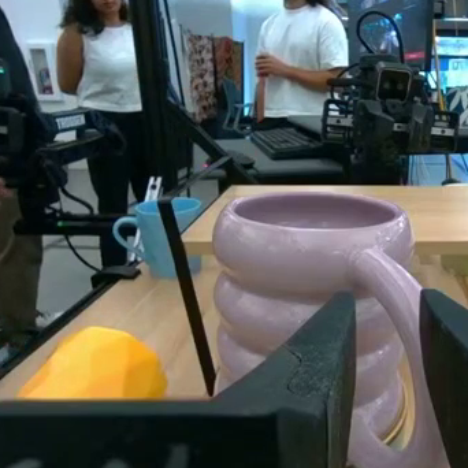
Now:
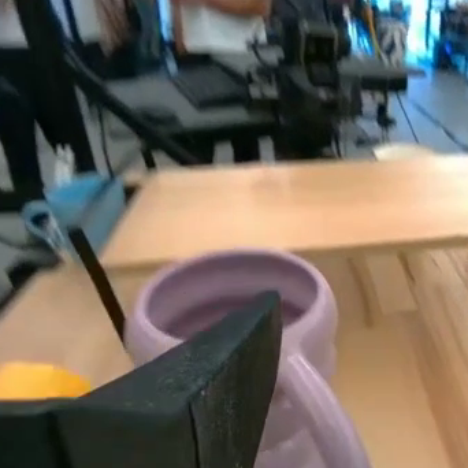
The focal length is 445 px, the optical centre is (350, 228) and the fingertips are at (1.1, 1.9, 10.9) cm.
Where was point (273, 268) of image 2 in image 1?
[353, 210]
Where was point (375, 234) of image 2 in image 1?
[442, 236]
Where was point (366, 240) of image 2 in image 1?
[432, 239]
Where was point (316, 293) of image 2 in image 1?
[394, 216]
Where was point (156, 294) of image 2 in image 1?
[244, 210]
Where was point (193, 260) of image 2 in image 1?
[278, 194]
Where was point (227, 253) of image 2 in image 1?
[308, 194]
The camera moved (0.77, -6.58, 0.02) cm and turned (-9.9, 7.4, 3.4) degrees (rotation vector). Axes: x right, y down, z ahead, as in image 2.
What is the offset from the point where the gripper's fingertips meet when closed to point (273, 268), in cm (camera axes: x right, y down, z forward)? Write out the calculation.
Same point in image 1: (353, 210)
Lens distortion: small
Without the rotation = (353, 210) rotated by (9.9, -7.4, -3.4) degrees = (291, 133)
Disparity in y = 133 − 268 = -135 px
Pixels from centre = 133 − 228 = -95 px
Depth = (focal length × move down − pixels from centre × move ahead) ÷ disparity = (445 × (-6.58) − (-95) × 0.02) ÷ (-135) = (-2928.1 − (-1.9)) ÷ (-135) = -2926.2 ÷ (-135) = 21.7 cm
Right of the camera = (x − centre x) × depth ÷ focal length = (273 − 350) × 21.7 ÷ 445 = -3.8 cm
Down from the camera = (y − centre y) × depth ÷ focal length = (268 − 228) × 21.7 ÷ 445 = 2.0 cm
From the fingertips = (right, down, depth) − fingertips = (-3.8, 2.0, 21.7) − (1.1, 1.9, 10.9) = (-4.9, 0.1, 10.8) cm
Is that point where the fingertips would close? no
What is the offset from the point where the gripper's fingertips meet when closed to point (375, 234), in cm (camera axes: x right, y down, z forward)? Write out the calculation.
Same point in image 1: (442, 236)
Lens distortion: small
Without the rotation = (442, 236) rotated by (9.9, -7.4, -3.4) degrees = (382, 155)
Disparity in y = 155 − 234 = -79 px
Pixels from centre = 155 − 228 = -73 px
Depth = (focal length × move down − pixels from centre × move ahead) ÷ disparity = (445 × (-6.58) − (-73) × 0.02) ÷ (-79) = (-2928.1 − (-1.46)) ÷ (-79) = -2926.64 ÷ (-79) = 37.0 cm
Right of the camera = (x − centre x) × depth ÷ focal length = (375 − 350) × 37.0 ÷ 445 = 2.1 cm
Down from the camera = (y − centre y) × depth ÷ focal length = (234 − 228) × 37.0 ÷ 445 = 0.5 cm
From the fingertips = (right, down, depth) − fingertips = (2.1, 0.5, 37.0) − (1.1, 1.9, 10.9) = (1.0, -1.4, 26.1) cm
Is that point where the fingertips would close? no
